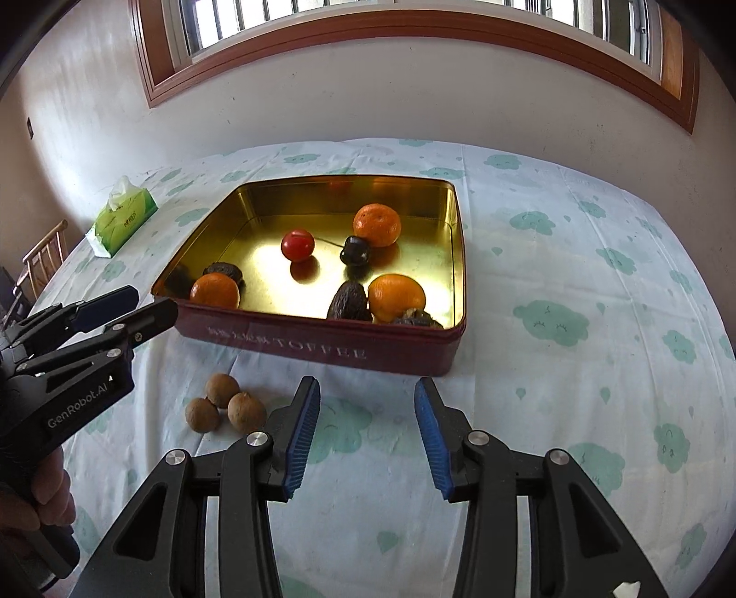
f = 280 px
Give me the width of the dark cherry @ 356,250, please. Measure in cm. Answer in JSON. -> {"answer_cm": 2}
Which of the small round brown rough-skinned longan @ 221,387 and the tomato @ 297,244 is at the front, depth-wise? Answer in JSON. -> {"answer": "small round brown rough-skinned longan"}
